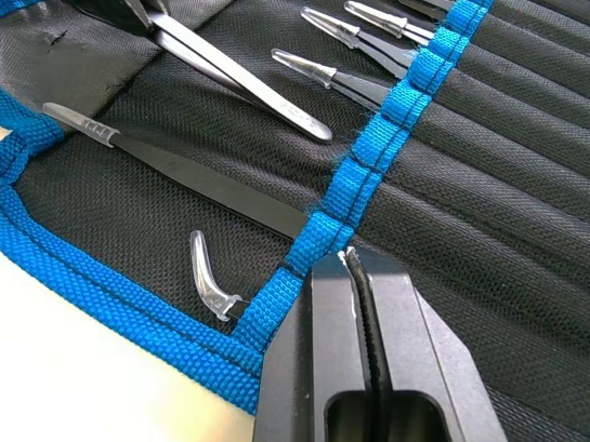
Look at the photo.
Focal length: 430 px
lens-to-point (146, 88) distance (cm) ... 14
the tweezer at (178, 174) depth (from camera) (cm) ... 12
